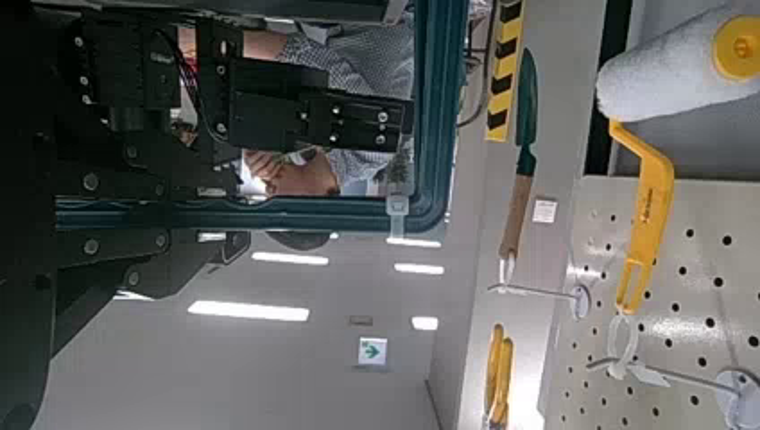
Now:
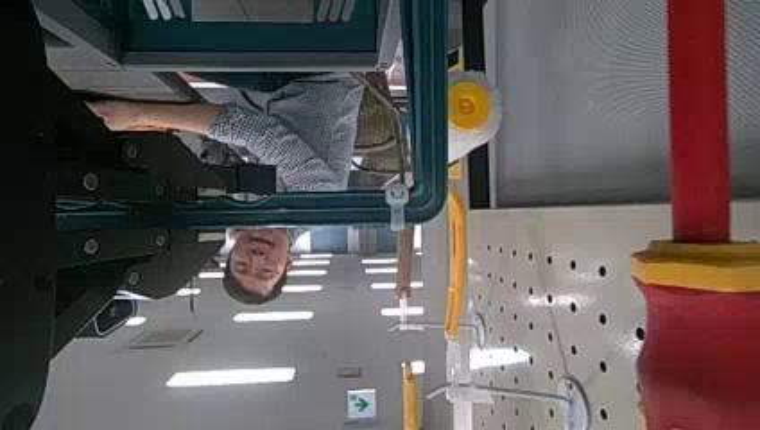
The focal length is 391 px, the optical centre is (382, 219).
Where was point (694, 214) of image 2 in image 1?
moved
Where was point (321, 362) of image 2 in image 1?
[335, 307]
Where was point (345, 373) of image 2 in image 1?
[357, 321]
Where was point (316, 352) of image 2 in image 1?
[330, 297]
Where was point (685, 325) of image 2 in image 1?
out of view
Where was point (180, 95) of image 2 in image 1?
[249, 21]
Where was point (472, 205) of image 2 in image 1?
[588, 170]
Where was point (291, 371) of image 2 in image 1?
[305, 313]
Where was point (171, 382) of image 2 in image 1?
[192, 309]
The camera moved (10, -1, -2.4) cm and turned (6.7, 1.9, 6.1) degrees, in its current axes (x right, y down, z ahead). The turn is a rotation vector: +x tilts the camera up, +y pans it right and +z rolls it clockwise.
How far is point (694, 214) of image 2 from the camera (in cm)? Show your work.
Same point in image 1: it moved, so can't triangulate
Estimated depth ≈ 7.7 cm
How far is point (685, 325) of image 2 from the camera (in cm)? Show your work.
Same point in image 1: out of view, so can't triangulate
Estimated depth ≈ 7.4 cm
